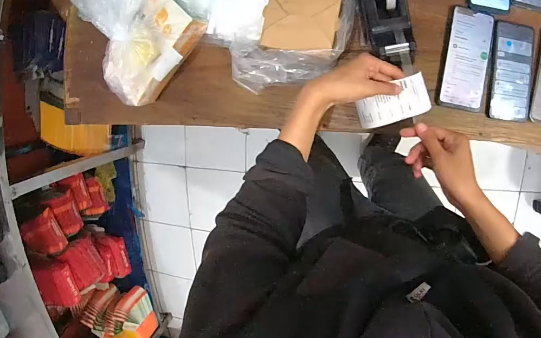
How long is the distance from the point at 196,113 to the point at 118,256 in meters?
1.304

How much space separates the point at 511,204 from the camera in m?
1.183

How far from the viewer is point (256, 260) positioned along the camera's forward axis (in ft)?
1.072

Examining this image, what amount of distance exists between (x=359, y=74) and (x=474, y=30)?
21.9 cm

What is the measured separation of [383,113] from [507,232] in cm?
23.0

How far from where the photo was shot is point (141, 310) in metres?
1.550

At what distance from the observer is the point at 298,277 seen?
295 millimetres

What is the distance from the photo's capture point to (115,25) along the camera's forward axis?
430 mm

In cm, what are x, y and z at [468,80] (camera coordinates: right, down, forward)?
(29.4, -13.8, 43.1)

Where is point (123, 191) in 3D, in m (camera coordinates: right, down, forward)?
(-0.731, 0.111, 1.524)

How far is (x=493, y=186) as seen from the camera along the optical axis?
1185 mm

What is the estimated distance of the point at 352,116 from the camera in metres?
0.496

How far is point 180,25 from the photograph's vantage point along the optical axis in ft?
1.546

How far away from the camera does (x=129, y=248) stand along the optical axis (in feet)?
5.237

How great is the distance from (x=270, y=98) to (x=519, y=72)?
1.329 feet

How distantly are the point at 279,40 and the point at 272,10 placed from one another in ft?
0.148

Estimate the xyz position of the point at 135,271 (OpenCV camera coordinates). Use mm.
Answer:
(-745, 523, 1617)
